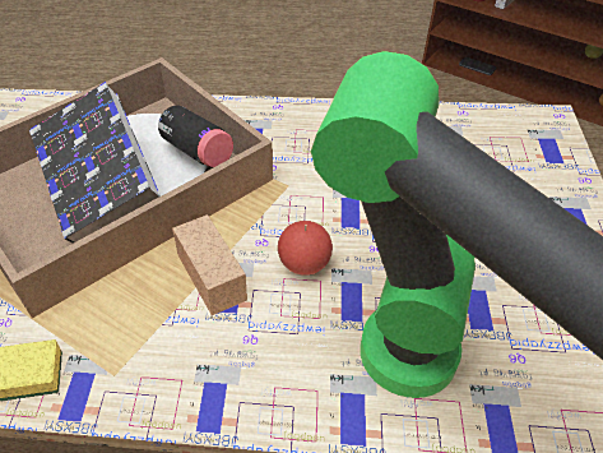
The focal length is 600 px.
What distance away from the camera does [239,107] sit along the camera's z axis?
3.431 ft

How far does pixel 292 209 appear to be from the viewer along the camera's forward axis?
0.880m

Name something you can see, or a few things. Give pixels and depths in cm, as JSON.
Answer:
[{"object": "jar", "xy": [195, 135], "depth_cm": 85.3}, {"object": "book", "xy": [92, 163], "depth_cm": 81.6}, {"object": "sponge", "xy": [18, 371], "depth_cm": 65.5}, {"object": "box", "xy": [210, 264], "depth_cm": 73.3}]

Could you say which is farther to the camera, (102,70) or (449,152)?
(102,70)

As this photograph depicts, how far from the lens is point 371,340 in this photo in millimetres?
694

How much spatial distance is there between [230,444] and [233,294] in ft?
0.598

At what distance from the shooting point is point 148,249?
81.6 centimetres

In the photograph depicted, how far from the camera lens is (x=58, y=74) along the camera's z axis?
8.574 feet

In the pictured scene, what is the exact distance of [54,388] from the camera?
66.1 centimetres

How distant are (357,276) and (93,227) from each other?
365 mm

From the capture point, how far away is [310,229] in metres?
0.766

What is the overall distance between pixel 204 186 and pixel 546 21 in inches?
78.46

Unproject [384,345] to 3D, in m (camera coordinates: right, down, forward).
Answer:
(0.093, 0.135, 0.690)

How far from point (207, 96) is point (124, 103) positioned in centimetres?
16.6

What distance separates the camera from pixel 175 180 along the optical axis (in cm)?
90.4

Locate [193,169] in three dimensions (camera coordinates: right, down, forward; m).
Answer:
(-0.168, -0.089, 0.911)
